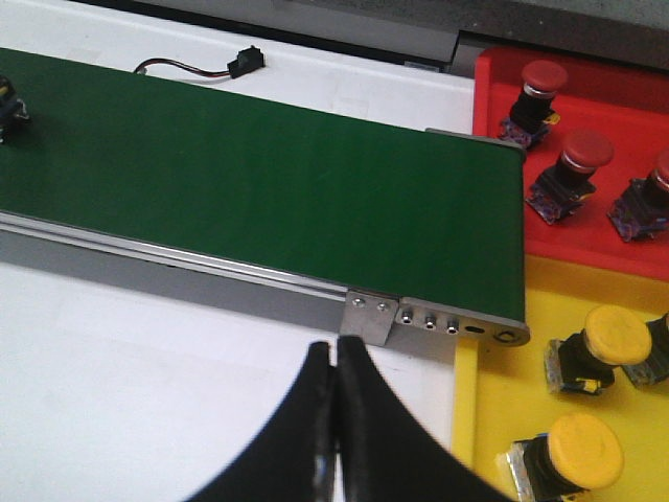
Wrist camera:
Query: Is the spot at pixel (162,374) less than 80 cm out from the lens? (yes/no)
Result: Yes.
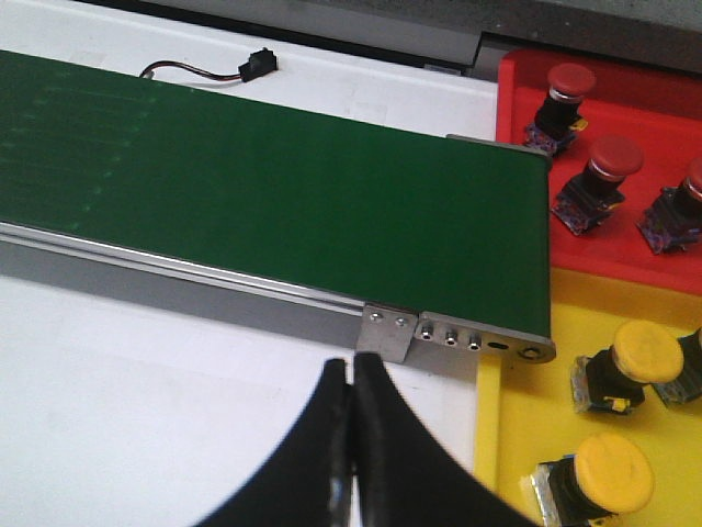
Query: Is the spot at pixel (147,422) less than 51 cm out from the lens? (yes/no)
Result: Yes.
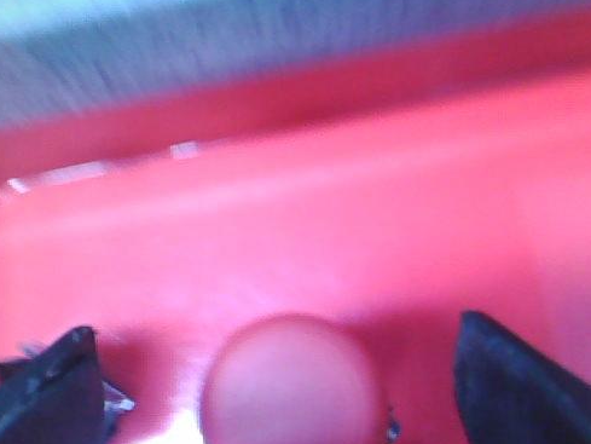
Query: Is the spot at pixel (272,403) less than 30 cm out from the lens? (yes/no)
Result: Yes.
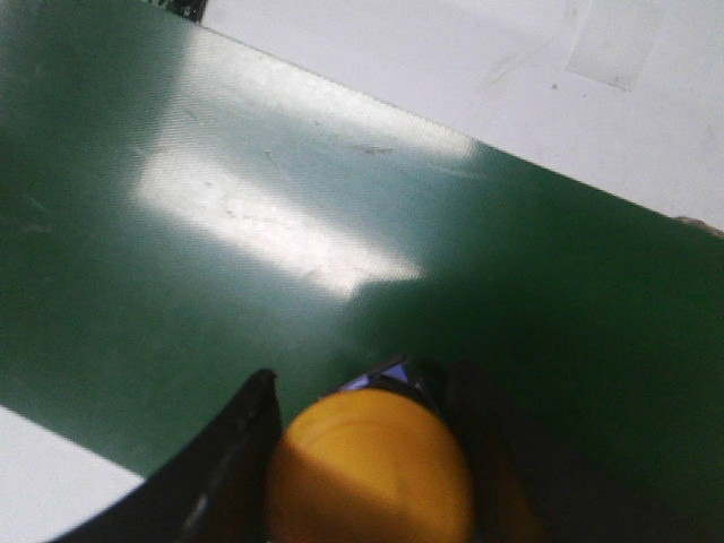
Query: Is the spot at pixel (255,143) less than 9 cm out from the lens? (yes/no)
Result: No.
